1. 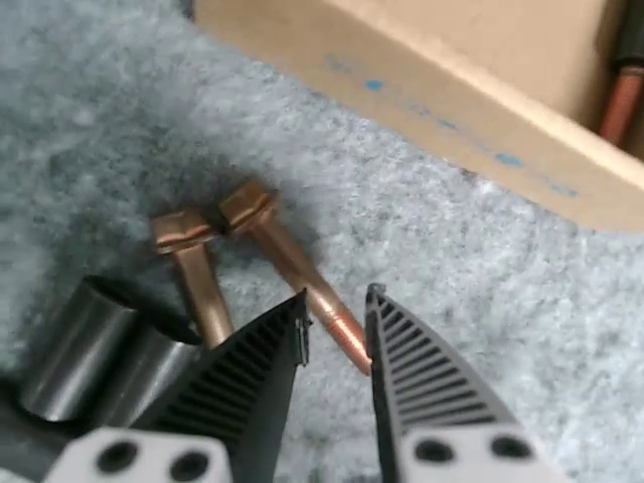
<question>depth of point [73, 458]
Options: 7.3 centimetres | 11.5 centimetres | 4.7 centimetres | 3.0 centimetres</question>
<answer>7.3 centimetres</answer>
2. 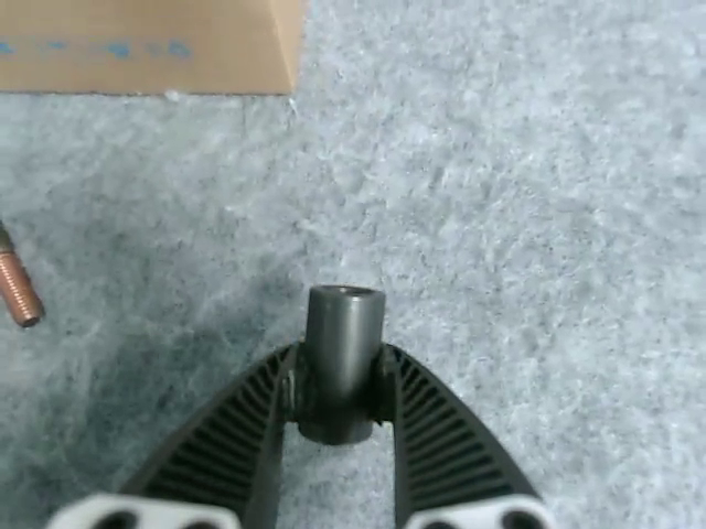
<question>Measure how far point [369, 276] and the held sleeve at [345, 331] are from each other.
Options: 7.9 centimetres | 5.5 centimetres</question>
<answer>5.5 centimetres</answer>
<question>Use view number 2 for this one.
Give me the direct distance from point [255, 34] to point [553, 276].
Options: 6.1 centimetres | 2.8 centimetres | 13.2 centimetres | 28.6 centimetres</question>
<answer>13.2 centimetres</answer>
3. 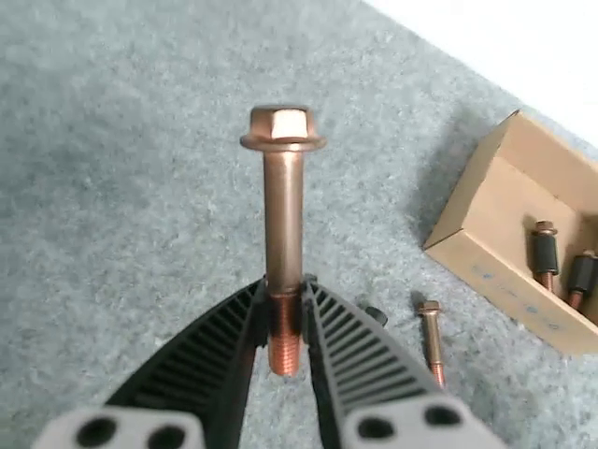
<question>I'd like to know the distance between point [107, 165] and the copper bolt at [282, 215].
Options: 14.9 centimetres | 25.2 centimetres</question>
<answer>25.2 centimetres</answer>
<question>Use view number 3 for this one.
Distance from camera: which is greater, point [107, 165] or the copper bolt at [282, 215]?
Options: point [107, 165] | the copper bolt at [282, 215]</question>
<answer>point [107, 165]</answer>
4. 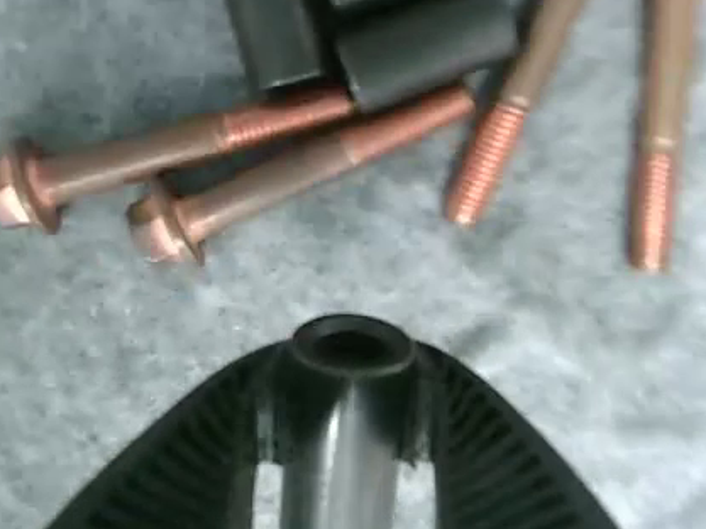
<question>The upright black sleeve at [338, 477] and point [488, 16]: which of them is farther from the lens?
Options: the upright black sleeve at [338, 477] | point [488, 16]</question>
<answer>point [488, 16]</answer>
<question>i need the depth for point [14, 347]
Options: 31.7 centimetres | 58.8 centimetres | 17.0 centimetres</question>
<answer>17.0 centimetres</answer>
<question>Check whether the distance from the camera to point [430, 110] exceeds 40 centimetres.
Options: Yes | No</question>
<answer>No</answer>
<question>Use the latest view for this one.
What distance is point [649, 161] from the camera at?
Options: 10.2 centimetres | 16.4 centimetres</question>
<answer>16.4 centimetres</answer>
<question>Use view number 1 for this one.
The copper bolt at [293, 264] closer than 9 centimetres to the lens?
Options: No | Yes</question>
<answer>No</answer>
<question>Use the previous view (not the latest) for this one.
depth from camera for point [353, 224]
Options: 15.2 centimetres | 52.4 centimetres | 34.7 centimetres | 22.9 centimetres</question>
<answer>34.7 centimetres</answer>
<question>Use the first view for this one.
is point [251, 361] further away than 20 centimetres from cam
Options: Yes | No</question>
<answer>No</answer>
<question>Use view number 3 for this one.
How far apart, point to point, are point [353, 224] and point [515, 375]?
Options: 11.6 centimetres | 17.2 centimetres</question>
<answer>17.2 centimetres</answer>
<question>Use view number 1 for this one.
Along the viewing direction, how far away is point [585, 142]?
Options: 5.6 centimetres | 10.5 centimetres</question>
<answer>10.5 centimetres</answer>
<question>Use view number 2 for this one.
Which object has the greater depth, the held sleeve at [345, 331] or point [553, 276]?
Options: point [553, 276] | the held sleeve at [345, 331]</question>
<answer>point [553, 276]</answer>
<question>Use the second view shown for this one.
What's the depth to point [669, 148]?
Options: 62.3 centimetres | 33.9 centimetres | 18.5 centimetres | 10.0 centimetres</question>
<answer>18.5 centimetres</answer>
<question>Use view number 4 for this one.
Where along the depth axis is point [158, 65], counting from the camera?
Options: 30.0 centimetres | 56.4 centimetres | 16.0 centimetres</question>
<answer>16.0 centimetres</answer>
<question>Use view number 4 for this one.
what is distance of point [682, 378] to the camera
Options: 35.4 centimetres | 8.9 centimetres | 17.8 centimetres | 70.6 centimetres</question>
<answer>17.8 centimetres</answer>
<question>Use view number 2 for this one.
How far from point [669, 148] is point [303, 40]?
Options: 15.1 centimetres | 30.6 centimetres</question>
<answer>15.1 centimetres</answer>
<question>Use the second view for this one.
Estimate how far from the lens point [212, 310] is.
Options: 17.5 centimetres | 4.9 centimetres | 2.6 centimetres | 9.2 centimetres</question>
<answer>17.5 centimetres</answer>
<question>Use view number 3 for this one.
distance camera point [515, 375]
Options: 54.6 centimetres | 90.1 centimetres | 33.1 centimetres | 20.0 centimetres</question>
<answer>33.1 centimetres</answer>
